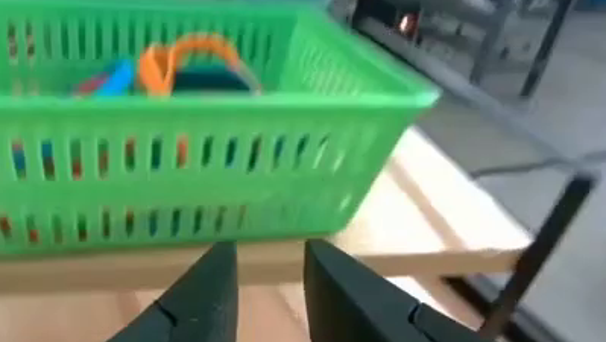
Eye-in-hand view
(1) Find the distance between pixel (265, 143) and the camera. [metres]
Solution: 0.144 metres
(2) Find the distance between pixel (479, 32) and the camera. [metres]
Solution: 3.296 metres
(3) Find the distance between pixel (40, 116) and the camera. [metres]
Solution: 0.115 metres
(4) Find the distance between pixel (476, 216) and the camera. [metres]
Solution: 0.216 metres
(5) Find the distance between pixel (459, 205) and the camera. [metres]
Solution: 0.221 metres
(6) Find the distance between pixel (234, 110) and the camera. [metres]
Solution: 0.132 metres
